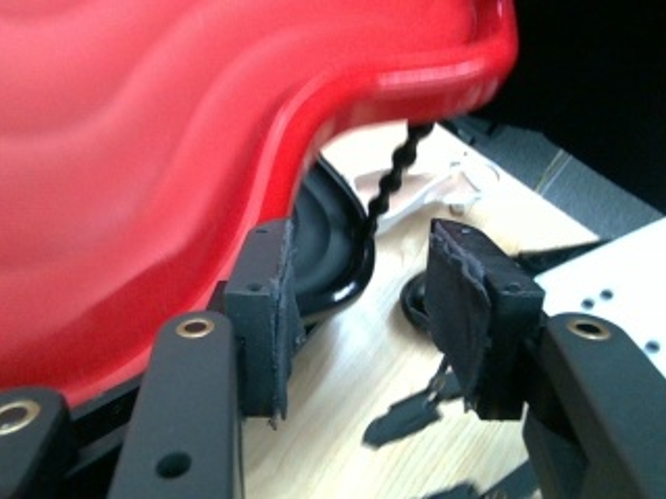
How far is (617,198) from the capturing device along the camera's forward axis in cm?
164.7

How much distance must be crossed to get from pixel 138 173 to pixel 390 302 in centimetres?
38.4

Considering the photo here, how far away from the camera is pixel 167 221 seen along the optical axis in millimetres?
124

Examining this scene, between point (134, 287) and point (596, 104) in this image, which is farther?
point (596, 104)

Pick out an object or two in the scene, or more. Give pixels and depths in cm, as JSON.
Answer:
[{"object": "black shoe", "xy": [334, 244], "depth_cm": 37.6}, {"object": "red tray", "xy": [134, 156], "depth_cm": 12.0}]

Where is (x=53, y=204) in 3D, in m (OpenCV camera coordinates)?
(-0.070, -0.011, 0.109)

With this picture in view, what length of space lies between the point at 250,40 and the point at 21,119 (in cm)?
6.9

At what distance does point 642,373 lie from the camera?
63 mm

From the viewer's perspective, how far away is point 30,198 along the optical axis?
10.6cm

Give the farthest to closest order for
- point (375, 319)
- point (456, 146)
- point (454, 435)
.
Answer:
1. point (456, 146)
2. point (375, 319)
3. point (454, 435)

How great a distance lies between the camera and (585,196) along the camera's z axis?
161.9cm

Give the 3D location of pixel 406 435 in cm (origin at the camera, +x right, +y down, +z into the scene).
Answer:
(3.8, 9.6, 23.4)

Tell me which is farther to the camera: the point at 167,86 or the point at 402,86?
the point at 402,86

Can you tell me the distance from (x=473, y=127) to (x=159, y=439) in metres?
1.863

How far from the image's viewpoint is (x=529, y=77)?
131.3 centimetres

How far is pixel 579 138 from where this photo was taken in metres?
1.369

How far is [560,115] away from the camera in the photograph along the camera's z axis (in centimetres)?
134.4

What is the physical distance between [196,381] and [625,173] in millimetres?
1609
